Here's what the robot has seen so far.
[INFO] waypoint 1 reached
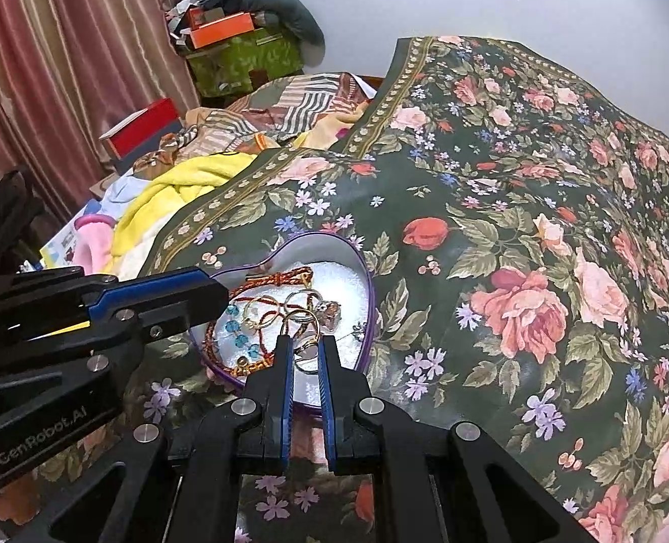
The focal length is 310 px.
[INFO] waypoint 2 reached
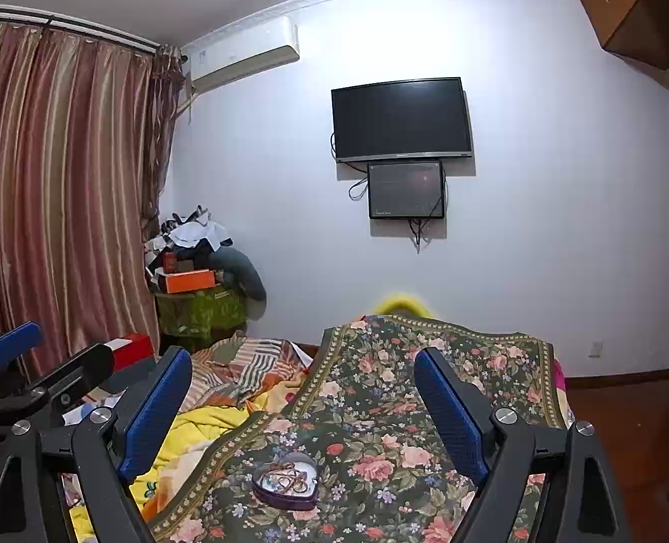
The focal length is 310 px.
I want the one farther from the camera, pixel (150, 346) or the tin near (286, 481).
pixel (150, 346)
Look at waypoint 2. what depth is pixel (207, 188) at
199.2 cm
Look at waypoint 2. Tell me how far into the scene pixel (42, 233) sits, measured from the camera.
110.9 cm
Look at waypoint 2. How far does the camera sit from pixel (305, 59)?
160.0 cm
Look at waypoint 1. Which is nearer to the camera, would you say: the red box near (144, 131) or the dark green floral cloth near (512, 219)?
the dark green floral cloth
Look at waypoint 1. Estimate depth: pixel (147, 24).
98.9 cm
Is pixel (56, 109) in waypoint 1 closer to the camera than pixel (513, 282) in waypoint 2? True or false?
true
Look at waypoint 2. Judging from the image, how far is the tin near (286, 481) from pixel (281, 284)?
157.8 cm
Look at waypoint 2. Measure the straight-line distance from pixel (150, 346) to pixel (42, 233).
92.5 cm
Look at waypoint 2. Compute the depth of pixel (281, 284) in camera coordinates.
191.7 cm
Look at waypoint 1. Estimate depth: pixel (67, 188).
107.9 cm
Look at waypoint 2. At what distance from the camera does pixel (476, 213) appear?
146.5 cm
